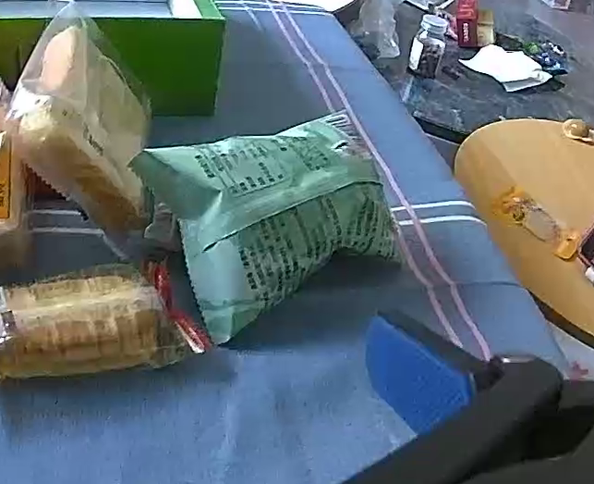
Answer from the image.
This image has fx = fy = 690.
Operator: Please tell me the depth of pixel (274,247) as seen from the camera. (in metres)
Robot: 0.293 metres
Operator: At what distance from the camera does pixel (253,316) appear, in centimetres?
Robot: 29.3 centimetres
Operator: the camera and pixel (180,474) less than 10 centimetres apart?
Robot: no
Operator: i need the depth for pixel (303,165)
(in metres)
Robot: 0.311 metres
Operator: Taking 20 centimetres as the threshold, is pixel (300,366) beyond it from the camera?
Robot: yes
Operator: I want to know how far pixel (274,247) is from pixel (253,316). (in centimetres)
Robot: 3.1 centimetres
